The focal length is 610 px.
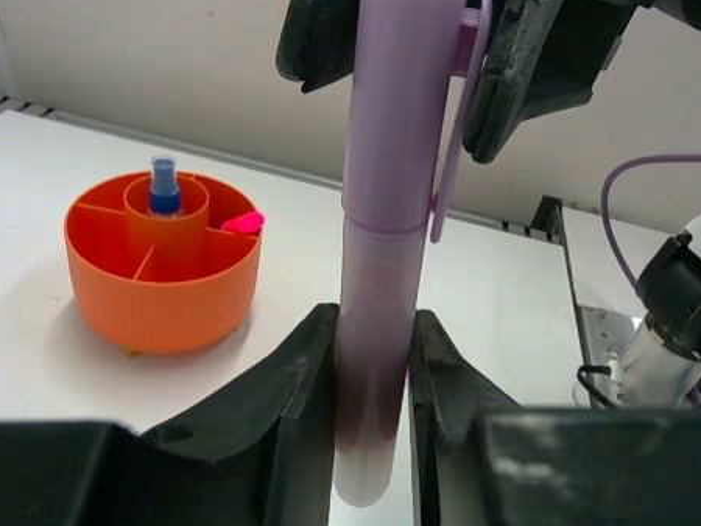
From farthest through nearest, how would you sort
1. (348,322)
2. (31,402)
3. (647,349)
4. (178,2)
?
(178,2)
(647,349)
(31,402)
(348,322)

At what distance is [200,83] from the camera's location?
791 millimetres

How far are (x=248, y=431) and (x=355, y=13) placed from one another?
62 mm

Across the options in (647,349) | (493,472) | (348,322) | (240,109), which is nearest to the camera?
(493,472)

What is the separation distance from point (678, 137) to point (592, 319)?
0.935 feet

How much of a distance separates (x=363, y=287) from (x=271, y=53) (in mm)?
696

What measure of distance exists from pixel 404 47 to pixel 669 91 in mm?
729

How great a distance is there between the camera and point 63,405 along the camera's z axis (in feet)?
1.505

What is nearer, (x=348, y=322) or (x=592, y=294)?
(x=348, y=322)

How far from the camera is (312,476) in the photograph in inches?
3.51

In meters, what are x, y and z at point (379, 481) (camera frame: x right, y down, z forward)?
(0.007, 0.052, 0.145)

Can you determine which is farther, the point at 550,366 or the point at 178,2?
the point at 178,2

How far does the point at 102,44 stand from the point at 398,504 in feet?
2.176

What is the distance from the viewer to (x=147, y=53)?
2.558ft

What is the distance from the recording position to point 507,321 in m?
0.610

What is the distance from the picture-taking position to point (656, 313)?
481 millimetres

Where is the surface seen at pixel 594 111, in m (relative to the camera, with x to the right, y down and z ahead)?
(0.300, -0.187, 0.722)

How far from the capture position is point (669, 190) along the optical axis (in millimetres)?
771

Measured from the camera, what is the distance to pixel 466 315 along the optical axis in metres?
0.609

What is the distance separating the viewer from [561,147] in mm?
758

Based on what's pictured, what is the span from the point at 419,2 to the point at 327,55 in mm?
16

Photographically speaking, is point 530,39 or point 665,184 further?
point 665,184

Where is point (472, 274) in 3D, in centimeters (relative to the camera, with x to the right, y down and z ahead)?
(13.5, 1.3, 66.1)
